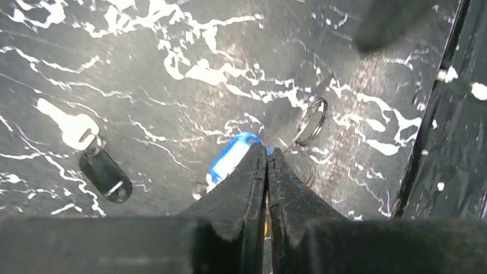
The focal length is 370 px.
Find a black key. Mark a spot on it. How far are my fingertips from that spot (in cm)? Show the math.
Where the fingertips would meet: pixel (266, 150), depth ≈ 14.9 cm
Black key: pixel (101, 171), depth ≈ 28.2 cm
Ahead = object depth − fingertip depth = 28.2 − 14.9 = 13.3 cm
Right of the fingertips ≈ -12.8 cm
Down from the fingertips ≈ 3.2 cm
Total distance = √(ahead² + right² + down²) = √(13.3² + (-12.8)² + 3.2²) = 18.7 cm
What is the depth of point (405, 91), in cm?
31.1
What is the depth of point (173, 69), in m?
0.300
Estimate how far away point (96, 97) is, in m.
0.293
